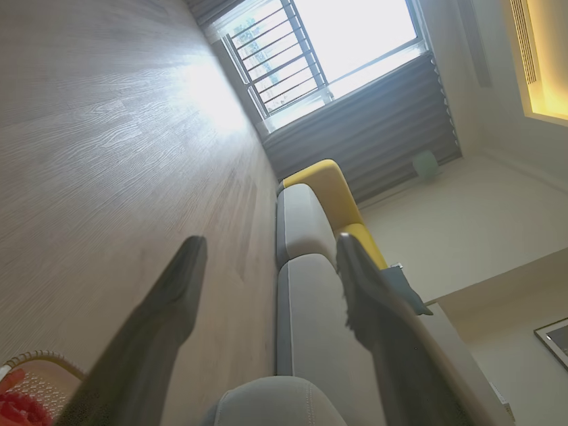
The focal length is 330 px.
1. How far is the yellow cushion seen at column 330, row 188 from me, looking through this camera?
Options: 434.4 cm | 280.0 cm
280.0 cm
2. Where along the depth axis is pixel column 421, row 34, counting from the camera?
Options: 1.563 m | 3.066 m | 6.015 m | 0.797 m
3.066 m
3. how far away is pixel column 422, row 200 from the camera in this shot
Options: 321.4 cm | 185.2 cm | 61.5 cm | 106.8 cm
321.4 cm
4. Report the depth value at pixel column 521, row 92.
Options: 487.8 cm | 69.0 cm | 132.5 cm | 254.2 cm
254.2 cm
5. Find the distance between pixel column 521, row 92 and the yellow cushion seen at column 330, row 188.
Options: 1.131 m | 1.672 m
1.672 m
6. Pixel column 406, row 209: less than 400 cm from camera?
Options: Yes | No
Yes
